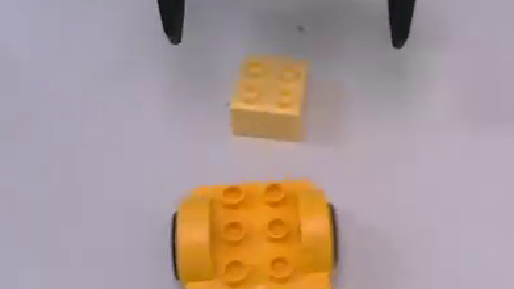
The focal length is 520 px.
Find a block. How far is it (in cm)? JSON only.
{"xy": [268, 101], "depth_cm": 23.4}
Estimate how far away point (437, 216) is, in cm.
23.0
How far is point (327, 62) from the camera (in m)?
0.28
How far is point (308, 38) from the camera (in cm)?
29.1
